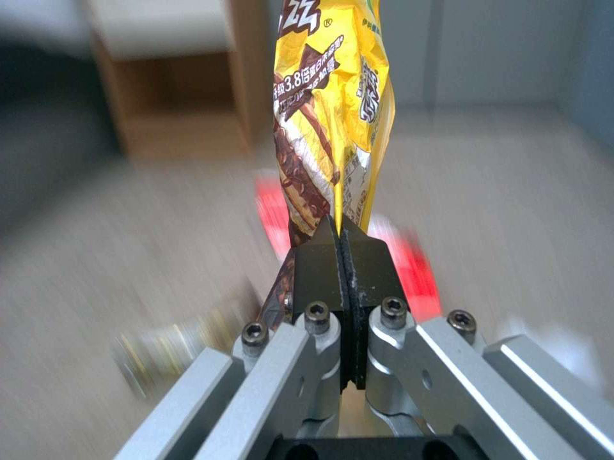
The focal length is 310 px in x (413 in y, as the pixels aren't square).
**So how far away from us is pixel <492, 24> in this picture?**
818 mm

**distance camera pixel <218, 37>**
762 mm

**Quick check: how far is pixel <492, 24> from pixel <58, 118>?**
1093 mm

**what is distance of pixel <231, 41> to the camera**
756 mm

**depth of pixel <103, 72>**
798 mm

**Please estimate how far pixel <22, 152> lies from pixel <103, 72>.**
249 mm

